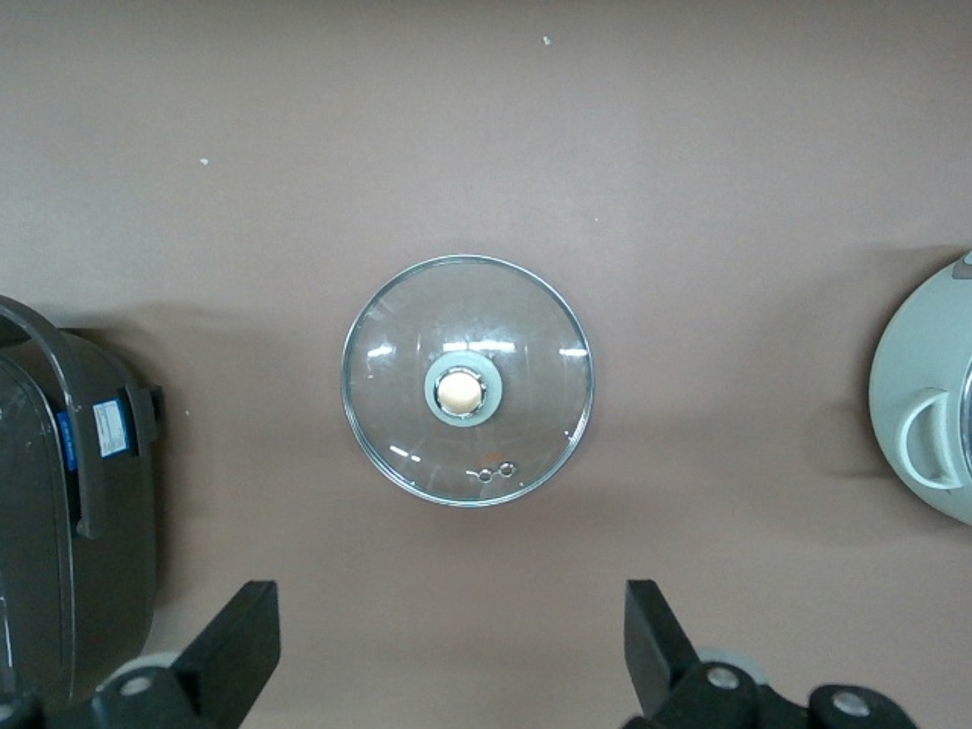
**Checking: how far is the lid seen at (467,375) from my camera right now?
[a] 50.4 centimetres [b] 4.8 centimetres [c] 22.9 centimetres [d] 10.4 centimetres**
a

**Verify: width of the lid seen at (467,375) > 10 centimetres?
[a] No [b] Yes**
b

